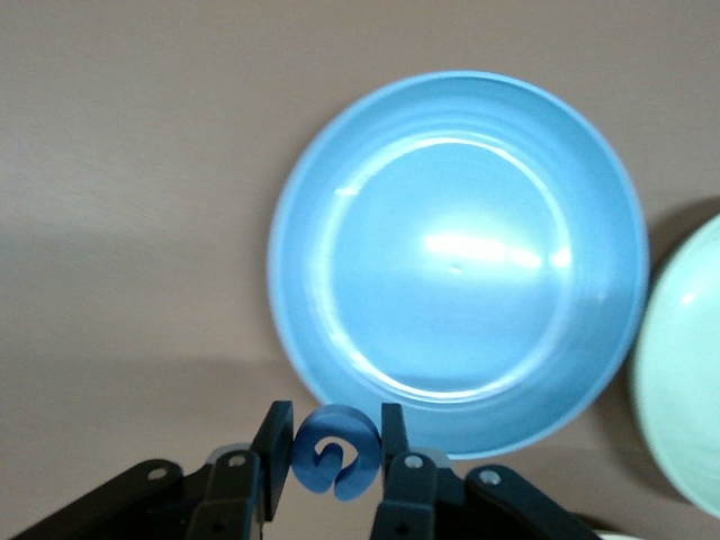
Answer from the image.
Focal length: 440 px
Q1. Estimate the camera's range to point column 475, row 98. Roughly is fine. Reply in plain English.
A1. From the look of it, point column 475, row 98 is 22 centimetres from the camera.

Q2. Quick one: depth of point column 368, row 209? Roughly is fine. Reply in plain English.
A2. Point column 368, row 209 has a depth from the camera of 23 centimetres.

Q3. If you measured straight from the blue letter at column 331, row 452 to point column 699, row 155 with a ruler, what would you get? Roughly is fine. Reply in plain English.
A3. distance from the blue letter at column 331, row 452 to point column 699, row 155 is roughly 28 centimetres

